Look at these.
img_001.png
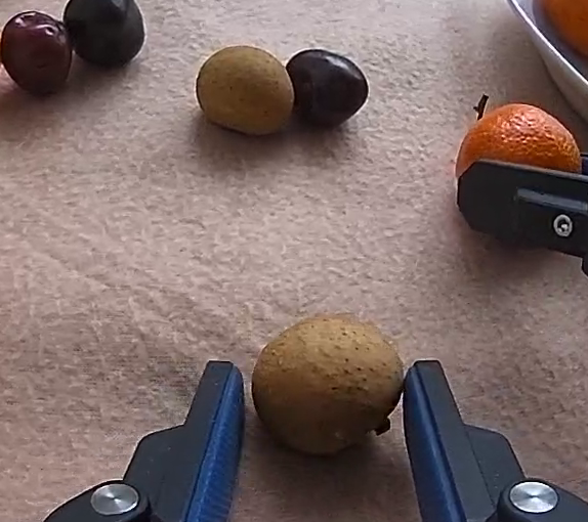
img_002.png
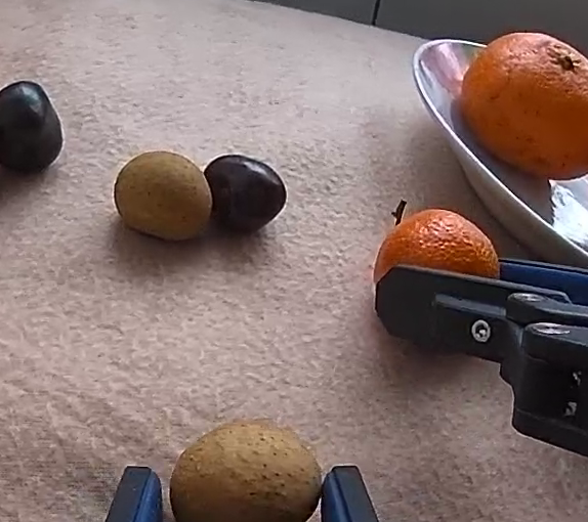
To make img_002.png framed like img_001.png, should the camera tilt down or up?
down
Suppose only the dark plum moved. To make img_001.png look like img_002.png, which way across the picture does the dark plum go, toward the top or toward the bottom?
toward the bottom
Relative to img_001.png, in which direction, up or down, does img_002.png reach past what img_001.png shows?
up
